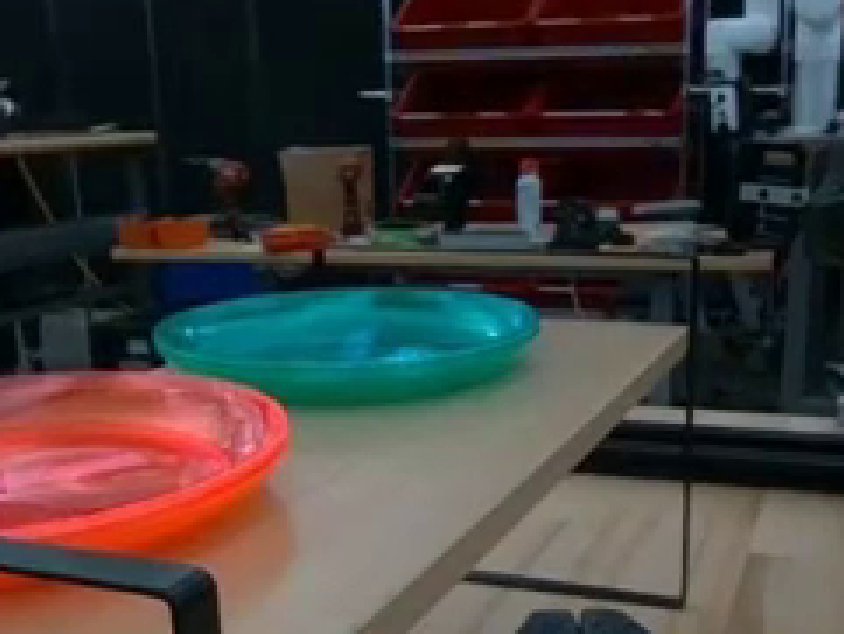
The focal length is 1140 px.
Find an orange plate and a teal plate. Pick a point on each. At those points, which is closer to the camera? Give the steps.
Orange plate: pixel (57, 460), depth ≈ 33.2 cm
Teal plate: pixel (393, 324), depth ≈ 50.4 cm
Compare the depths: 33.2 < 50.4
Closer: orange plate
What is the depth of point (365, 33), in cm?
372.2
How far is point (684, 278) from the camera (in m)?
3.004
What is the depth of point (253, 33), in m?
3.845
